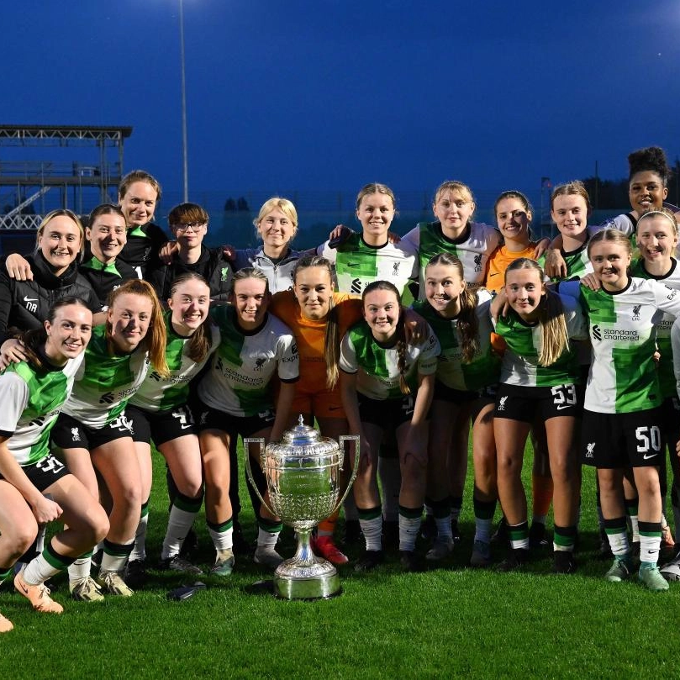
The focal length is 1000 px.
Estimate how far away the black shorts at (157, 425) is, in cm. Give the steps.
Opposite edges: (130, 425), (196, 425)
True span: about 30.6 cm
Span in the image = 196 - 130 = 66 px
Depth = focal length * true span / span in the image = 1000 * 30.6 / 66 = 463.6 cm
